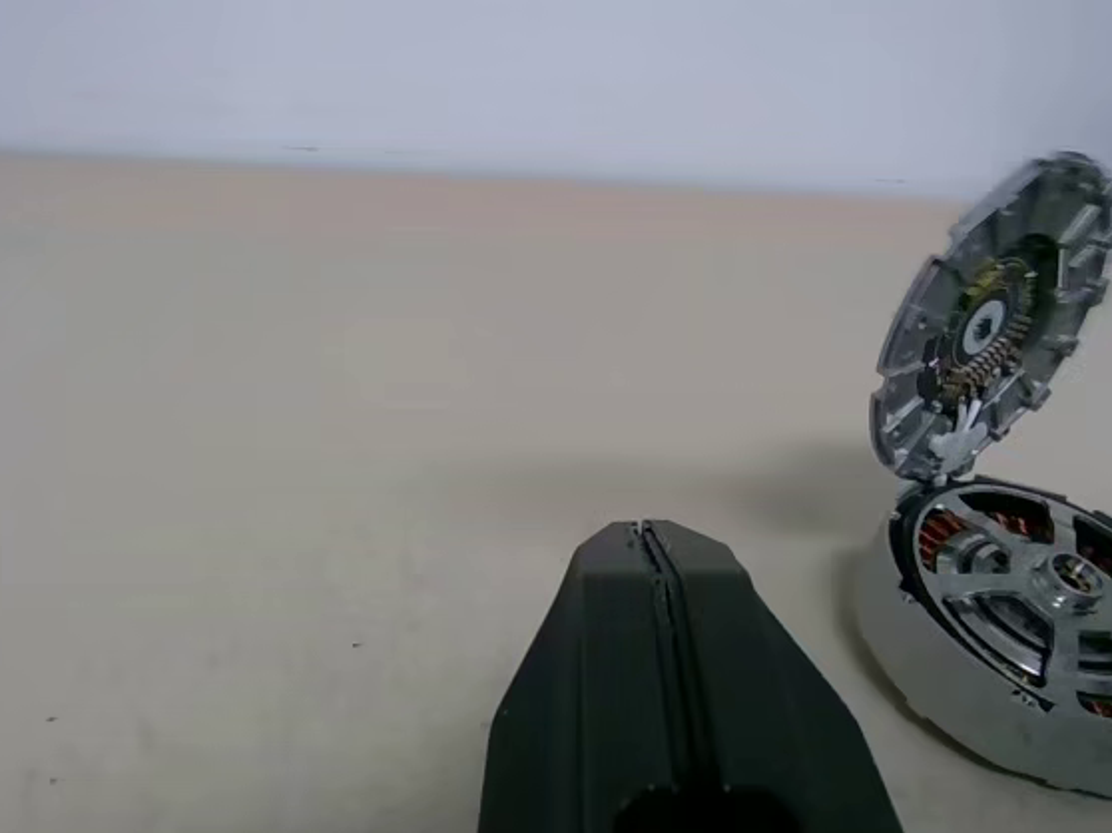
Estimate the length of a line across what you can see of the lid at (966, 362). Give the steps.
Physical span ~ 8.6 cm
Edges: (902, 474), (1084, 158)
Apparent span = sqrt((1084 - 902)**2 + (474 - 158)**2) = 365 px
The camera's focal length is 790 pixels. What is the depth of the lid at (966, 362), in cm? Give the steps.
Depth = focal length * physical span / apparent span = 790 * 8.6 / 365 = 18.6 cm
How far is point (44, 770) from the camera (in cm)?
14.7
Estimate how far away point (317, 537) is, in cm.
22.0
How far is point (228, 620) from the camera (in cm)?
18.7
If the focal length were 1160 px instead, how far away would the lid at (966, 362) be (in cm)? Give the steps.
Depth = focal length * physical span / apparent span = 1160 * 8.6 / 365 = 27.3 cm
